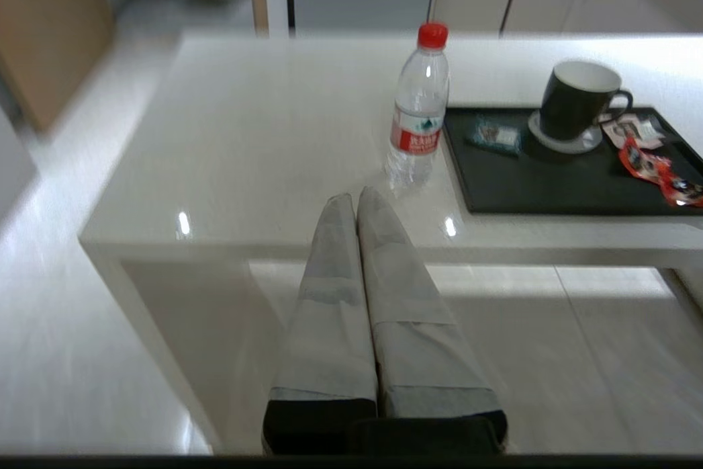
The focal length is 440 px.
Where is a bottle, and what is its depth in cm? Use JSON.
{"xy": [423, 81], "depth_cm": 50.3}
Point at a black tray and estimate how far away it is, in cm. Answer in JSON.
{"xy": [545, 182], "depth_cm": 61.9}
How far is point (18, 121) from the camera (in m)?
2.146
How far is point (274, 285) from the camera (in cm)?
150.5
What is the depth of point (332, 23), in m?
2.058
